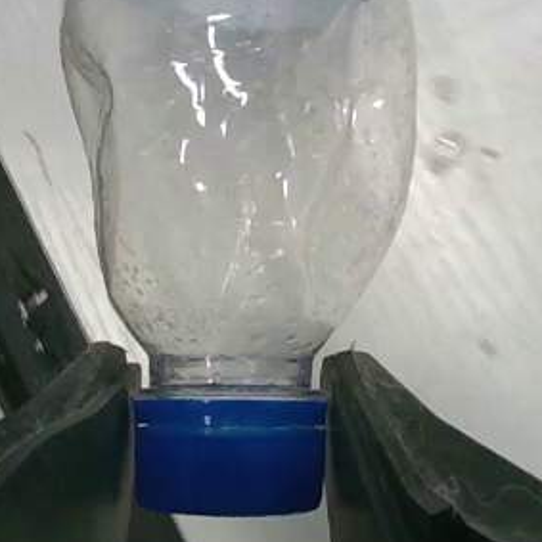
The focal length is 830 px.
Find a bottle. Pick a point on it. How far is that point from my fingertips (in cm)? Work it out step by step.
Where the fingertips would meet: pixel (228, 363), depth ~ 14.9 cm
Bottle: pixel (236, 33), depth ~ 11.6 cm
Ahead = object depth - fingertip depth = 11.6 - 14.9 = -3.3 cm
Right of the fingertips ~ 0.2 cm
Down from the fingertips ~ -5.0 cm
Distance = sqrt(ahead**2 + right**2 + down**2) = sqrt((-3.3)**2 + 0.2**2 + (-5.0)**2) = 6.0 cm
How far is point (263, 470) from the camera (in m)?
0.119
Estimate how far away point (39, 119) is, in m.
0.231
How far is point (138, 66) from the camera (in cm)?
11.9
